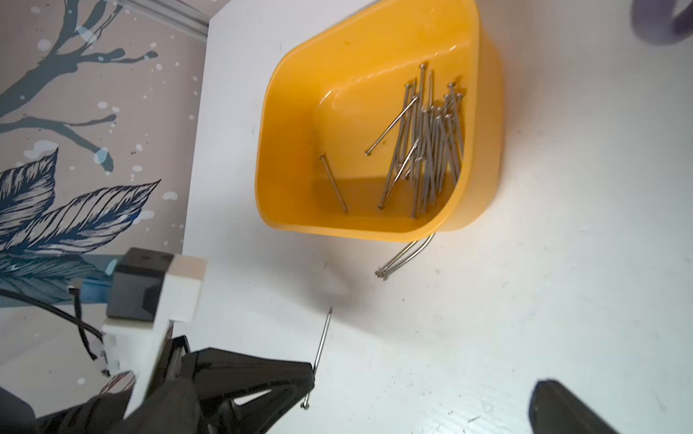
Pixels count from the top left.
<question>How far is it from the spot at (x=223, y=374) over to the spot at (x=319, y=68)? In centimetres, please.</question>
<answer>Around 26.6 cm.</answer>
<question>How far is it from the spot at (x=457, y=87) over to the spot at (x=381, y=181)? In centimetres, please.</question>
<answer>Around 10.0 cm.</answer>
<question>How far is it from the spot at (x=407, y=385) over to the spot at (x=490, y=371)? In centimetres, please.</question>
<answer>Around 7.3 cm.</answer>
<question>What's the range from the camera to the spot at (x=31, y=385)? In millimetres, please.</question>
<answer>Around 613 mm.</answer>
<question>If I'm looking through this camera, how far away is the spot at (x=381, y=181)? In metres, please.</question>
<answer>Around 0.321 m.</answer>
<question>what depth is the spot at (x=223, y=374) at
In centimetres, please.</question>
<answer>Around 22.2 cm.</answer>
